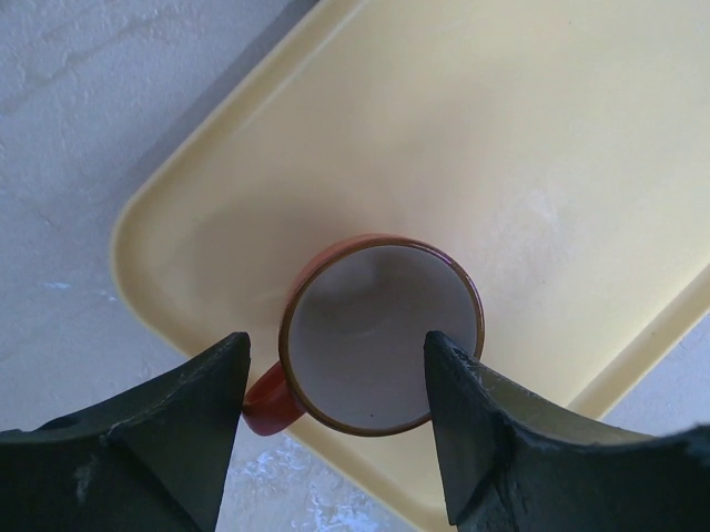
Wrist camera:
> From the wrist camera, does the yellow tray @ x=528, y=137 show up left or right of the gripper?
Relative to the gripper, the yellow tray @ x=528, y=137 is on the right.
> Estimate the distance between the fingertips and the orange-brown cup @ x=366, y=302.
The straight-line distance between the gripper tips and the orange-brown cup @ x=366, y=302 is 1.7 cm.
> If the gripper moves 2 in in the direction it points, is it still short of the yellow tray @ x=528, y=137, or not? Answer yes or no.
Yes
